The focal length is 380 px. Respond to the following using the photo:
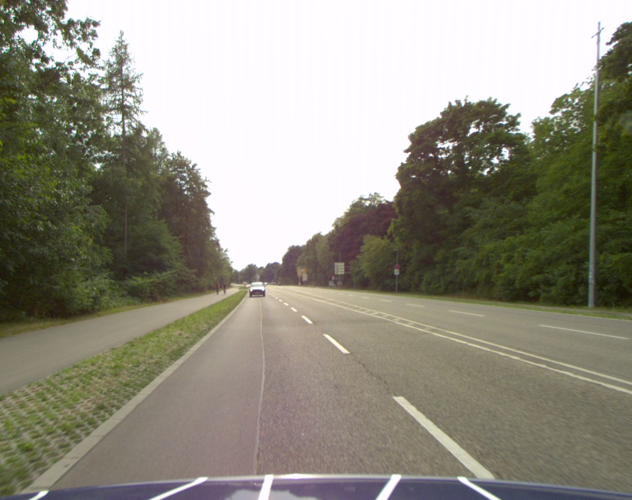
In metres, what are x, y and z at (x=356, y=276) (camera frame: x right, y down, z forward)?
(6.67, 4.82, 67.50)

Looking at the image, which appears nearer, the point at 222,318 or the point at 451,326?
the point at 451,326

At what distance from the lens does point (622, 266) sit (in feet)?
63.5

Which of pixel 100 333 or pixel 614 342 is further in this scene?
pixel 100 333

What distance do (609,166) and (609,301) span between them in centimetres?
880

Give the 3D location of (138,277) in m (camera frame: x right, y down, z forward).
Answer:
(-15.15, 2.28, 30.09)

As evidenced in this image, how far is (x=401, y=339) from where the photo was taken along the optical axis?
9.90 m

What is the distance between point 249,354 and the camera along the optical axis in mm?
8411

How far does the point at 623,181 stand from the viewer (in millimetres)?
23554

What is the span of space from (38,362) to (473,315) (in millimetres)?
15094

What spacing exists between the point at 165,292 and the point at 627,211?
103 ft

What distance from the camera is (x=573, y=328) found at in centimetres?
1167

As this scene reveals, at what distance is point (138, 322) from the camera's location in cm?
1474

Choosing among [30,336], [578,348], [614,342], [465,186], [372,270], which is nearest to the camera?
[578,348]

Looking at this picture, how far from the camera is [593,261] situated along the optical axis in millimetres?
20402

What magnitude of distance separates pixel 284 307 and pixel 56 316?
11724mm

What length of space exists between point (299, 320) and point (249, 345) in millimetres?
5331

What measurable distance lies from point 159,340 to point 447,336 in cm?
789

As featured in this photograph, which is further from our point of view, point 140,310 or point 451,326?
point 140,310

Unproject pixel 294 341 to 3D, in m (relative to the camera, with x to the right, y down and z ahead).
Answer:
(-0.63, 2.42, 9.76)

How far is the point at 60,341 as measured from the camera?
9894 millimetres

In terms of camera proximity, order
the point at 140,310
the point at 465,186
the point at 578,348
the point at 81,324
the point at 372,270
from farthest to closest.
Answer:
the point at 372,270
the point at 465,186
the point at 140,310
the point at 81,324
the point at 578,348

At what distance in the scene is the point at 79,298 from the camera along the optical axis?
48.0ft
